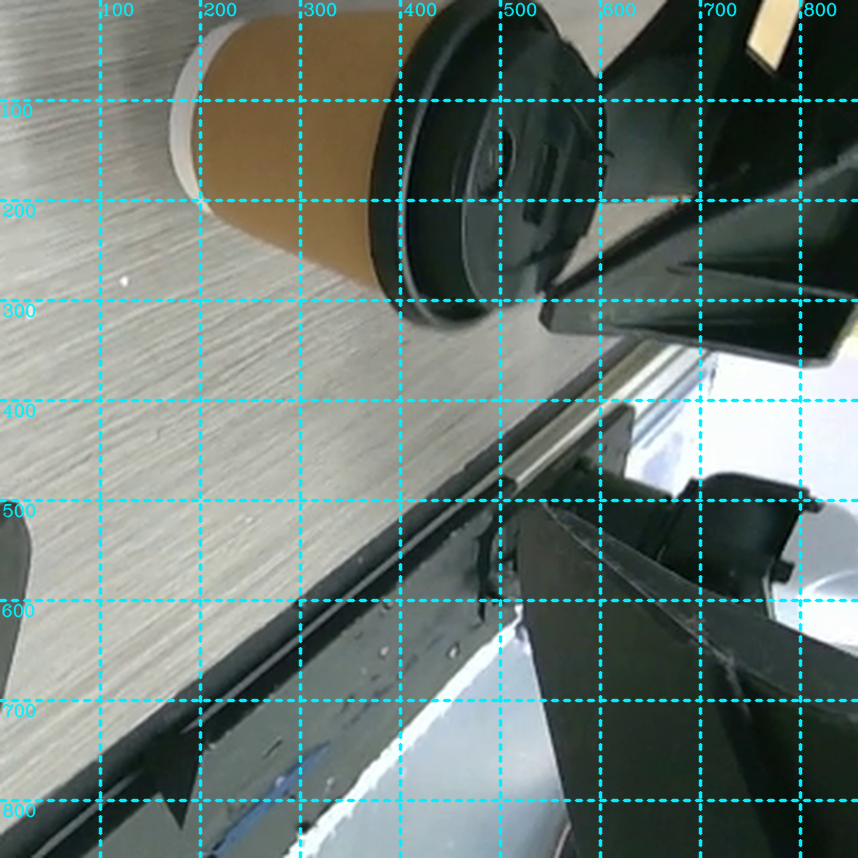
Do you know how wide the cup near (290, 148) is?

About 80mm, judging by the image.

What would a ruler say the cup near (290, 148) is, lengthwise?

It measures roughly 121mm.

